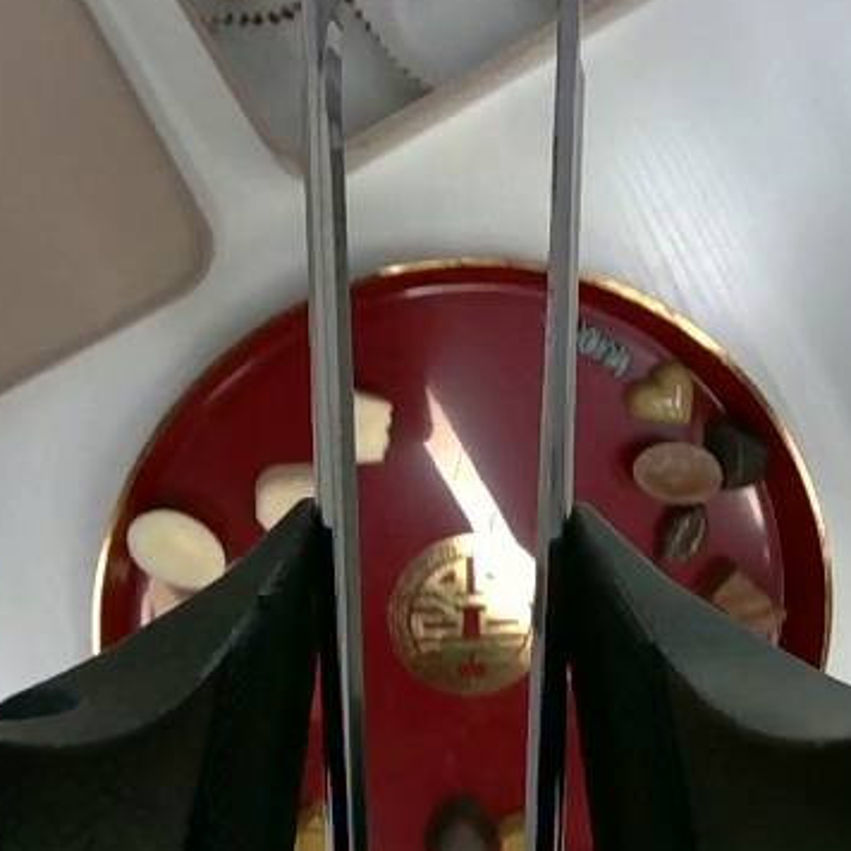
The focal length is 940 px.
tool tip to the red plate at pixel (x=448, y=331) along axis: 19.0 cm
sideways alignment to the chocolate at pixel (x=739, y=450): right by 11.7 cm
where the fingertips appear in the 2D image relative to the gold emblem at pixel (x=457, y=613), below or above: above
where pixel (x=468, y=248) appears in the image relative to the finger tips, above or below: above
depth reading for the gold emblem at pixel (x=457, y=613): 40.1 cm
